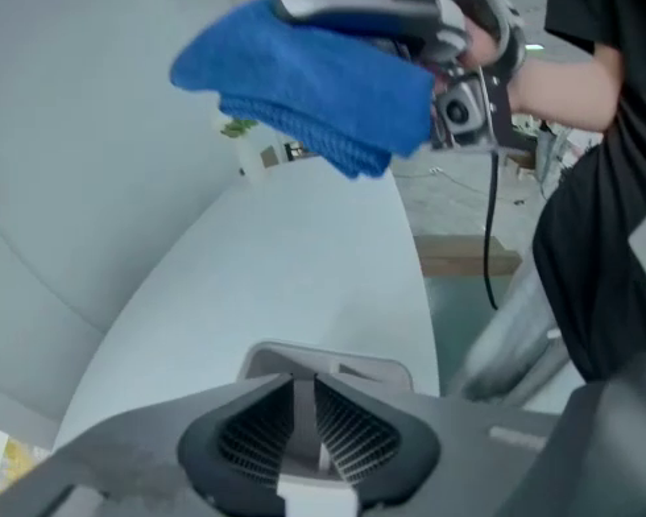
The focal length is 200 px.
Find the depth of the surface at <372, 211>. 421 millimeters
What's the camera's distance to the surface at <373, 257>? 319 millimeters
Measure how much further back the surface at <303, 180> is relative to the surface at <282, 243>. 233 millimeters
Estimate the camera's range to the surface at <114, 281>. 391 millimeters
Along the viewing direction, how far away is the surface at <187, 297>? 324 millimeters
